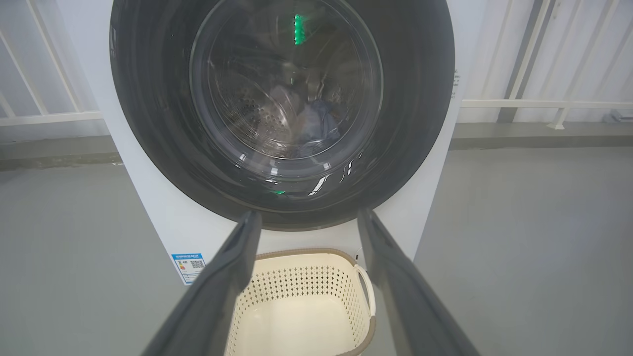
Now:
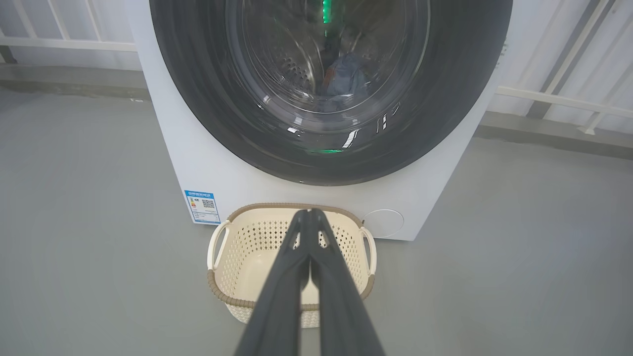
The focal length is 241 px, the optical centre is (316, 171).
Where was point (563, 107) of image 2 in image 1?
[528, 109]
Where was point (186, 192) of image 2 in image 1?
[173, 255]
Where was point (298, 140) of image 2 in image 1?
[277, 190]
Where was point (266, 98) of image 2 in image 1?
[242, 156]
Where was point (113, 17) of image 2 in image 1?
[89, 88]
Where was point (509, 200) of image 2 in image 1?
[498, 208]
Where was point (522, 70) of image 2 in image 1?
[484, 82]
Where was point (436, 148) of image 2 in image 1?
[413, 175]
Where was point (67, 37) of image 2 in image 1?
[45, 113]
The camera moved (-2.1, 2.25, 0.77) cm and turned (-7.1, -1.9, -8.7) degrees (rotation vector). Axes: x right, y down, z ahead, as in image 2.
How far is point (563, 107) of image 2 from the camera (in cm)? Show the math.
In image 1: (528, 109)
Lens distortion: too large to triangulate
Depth by eye ≈ 127.5 cm
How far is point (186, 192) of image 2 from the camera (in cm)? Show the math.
In image 1: (173, 255)
Lens distortion: small
With the camera's turn undone = (173, 255) rotated by (7.1, 1.9, 8.7) degrees = (179, 201)
Parallax in y = 201 - 192 = 9 px, too small to triangulate
Depth by eye ≈ 52.6 cm
